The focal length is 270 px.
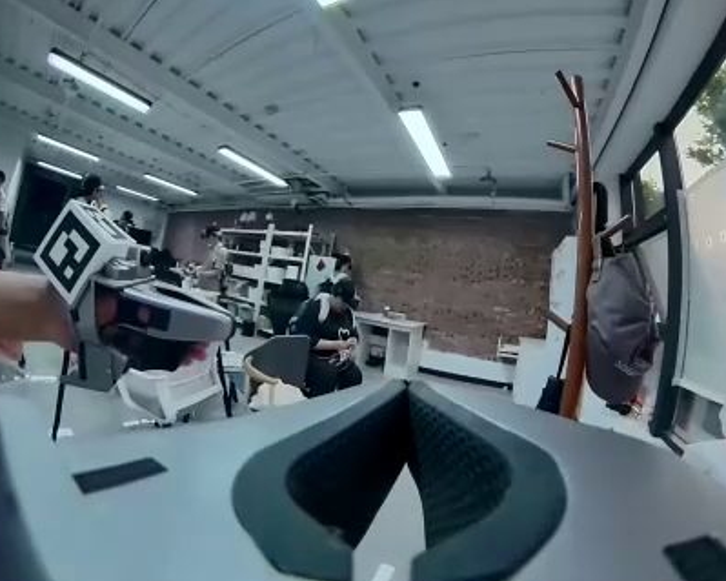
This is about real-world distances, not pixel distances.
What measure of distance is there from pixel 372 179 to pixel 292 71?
241.3cm

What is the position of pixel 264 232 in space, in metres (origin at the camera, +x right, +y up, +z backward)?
(-1.832, 1.038, -4.971)

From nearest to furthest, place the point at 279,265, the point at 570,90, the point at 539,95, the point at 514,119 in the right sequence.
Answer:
the point at 570,90 < the point at 539,95 < the point at 514,119 < the point at 279,265

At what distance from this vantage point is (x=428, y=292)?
407.6 cm

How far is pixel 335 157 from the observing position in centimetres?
366.3

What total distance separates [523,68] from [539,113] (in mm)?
618

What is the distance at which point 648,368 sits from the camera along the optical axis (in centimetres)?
28.7

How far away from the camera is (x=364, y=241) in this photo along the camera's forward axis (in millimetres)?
4664

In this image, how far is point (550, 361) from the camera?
2.385 m

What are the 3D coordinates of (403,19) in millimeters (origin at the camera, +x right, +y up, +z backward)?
(192, 1764, -1281)

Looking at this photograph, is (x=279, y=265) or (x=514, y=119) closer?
(x=514, y=119)

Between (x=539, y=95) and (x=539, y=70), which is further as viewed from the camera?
(x=539, y=95)

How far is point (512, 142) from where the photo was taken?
2.448 m

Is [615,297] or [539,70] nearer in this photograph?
[615,297]

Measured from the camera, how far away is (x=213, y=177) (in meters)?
4.899

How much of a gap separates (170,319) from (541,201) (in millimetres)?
3993

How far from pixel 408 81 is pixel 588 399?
3395mm

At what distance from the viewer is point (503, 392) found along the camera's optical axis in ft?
11.339

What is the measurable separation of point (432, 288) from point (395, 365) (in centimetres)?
124.2

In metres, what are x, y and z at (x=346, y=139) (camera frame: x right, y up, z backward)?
(-0.248, 1.845, -3.096)

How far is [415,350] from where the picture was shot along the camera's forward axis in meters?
3.869

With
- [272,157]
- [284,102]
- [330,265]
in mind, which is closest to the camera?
[284,102]

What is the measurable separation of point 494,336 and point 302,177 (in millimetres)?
3915
